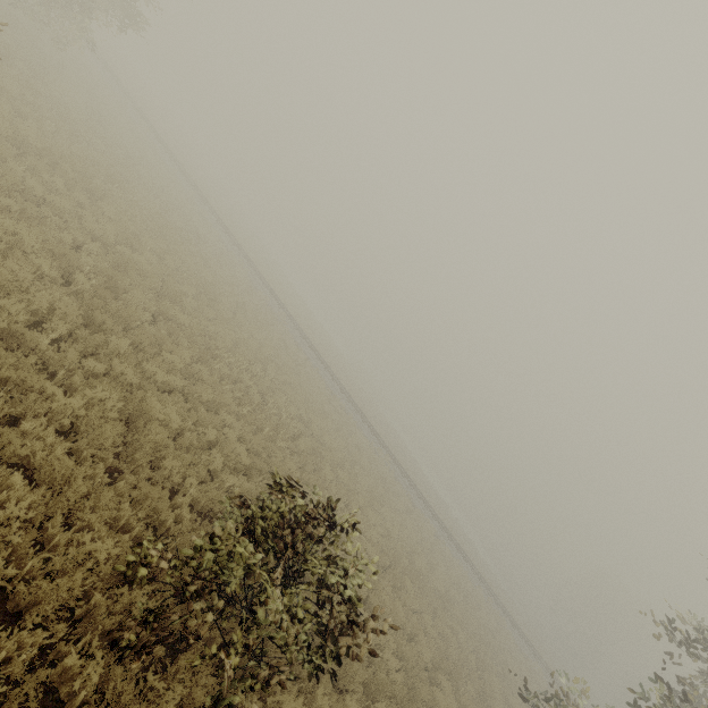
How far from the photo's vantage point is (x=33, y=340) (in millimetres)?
6249

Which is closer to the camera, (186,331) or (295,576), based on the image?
(295,576)

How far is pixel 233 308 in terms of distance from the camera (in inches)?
752

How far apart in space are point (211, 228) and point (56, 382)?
80.9ft

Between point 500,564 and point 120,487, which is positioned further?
point 500,564

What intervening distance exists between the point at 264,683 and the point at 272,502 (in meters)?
2.07

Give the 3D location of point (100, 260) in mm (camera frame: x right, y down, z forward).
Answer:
(-7158, -2632, 10182)

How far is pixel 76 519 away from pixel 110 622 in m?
1.57

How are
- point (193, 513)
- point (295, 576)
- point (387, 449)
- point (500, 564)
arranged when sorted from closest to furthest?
point (295, 576) → point (193, 513) → point (387, 449) → point (500, 564)

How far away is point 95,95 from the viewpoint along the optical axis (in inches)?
842

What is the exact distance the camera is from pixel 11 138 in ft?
33.4

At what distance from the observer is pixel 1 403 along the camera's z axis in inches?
198

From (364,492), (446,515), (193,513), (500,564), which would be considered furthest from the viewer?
(500,564)

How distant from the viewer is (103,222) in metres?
11.4

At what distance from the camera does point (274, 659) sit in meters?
6.71

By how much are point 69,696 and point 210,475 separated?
16.2ft

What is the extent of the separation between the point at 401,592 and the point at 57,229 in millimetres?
16110

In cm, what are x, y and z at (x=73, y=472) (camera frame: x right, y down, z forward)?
(-404, 170, 519)

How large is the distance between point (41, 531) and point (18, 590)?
0.93 meters

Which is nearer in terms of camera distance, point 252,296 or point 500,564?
point 252,296
